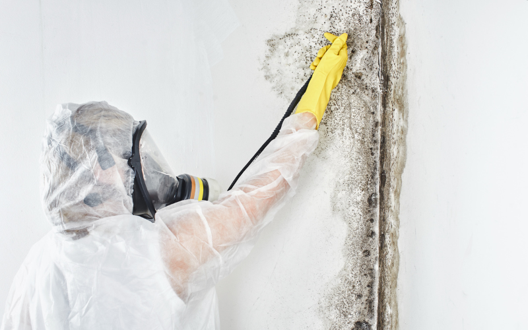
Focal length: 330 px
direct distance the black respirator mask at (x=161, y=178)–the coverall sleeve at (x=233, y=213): 14.9 centimeters
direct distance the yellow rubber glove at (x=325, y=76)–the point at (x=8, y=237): 82.2 centimeters
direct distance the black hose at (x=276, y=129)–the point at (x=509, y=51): 47.0 centimeters
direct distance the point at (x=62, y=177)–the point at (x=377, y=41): 77.8 centimeters
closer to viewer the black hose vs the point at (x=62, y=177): The point at (x=62, y=177)
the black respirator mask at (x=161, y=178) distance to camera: 60.1 centimeters
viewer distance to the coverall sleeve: 61.1 centimeters
